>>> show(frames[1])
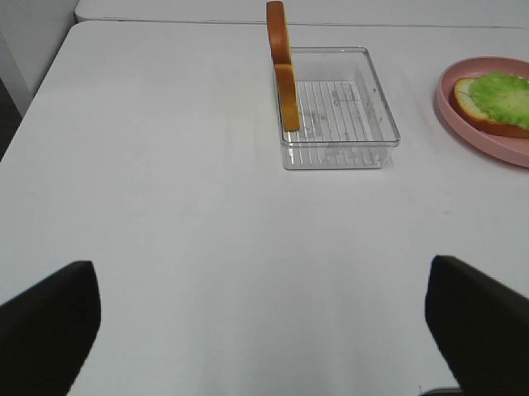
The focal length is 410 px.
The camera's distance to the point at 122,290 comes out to 14.9 in.
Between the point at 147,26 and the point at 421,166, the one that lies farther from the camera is the point at 147,26.
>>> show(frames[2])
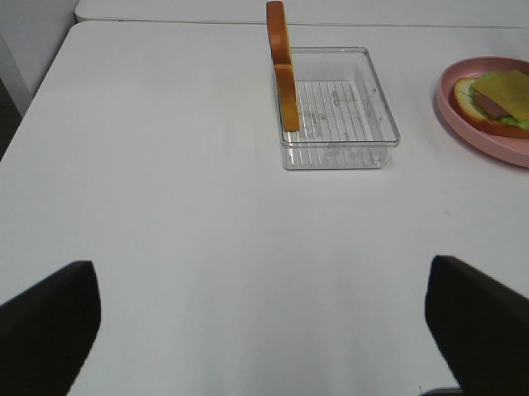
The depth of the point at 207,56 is 24.8 in.
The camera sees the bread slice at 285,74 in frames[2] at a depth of 18.1 in.
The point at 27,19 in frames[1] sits 21.7 in from the camera.
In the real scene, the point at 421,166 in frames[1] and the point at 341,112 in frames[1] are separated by 5.0 in, point to point.
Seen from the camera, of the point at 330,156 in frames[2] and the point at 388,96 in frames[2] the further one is the point at 388,96 in frames[2].
